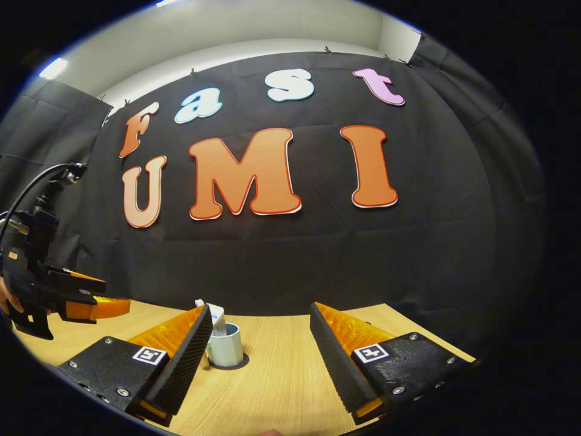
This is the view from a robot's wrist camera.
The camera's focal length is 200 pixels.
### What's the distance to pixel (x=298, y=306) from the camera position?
approximately 22.5 inches

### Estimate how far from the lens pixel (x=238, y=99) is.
approximately 23.8 inches

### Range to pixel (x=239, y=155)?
approximately 23.1 inches

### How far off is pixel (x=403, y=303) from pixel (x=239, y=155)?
approximately 31.7 inches

